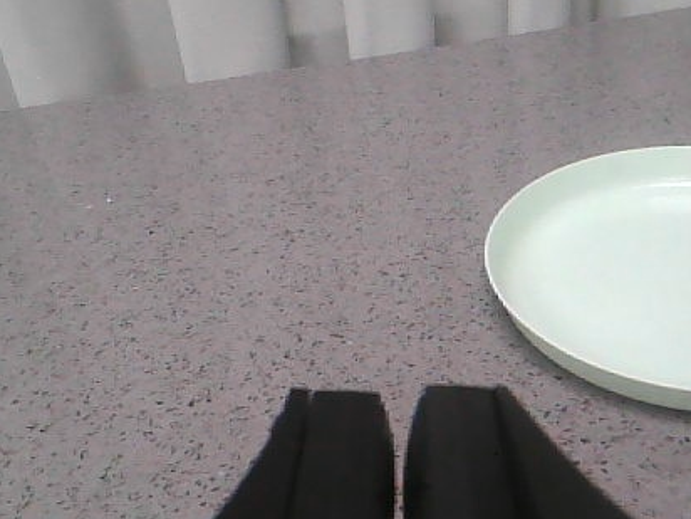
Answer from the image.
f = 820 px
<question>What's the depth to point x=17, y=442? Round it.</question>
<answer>The camera is 34 centimeters from point x=17, y=442.</answer>
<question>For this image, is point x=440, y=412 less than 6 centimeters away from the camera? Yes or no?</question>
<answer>no</answer>
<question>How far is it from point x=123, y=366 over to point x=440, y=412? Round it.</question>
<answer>Around 28 centimeters.</answer>
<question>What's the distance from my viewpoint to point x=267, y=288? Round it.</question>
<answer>Looks like 40 centimeters.</answer>
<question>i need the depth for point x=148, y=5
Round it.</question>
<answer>Somewhere near 66 centimeters.</answer>
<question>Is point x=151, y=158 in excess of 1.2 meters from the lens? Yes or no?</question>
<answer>no</answer>
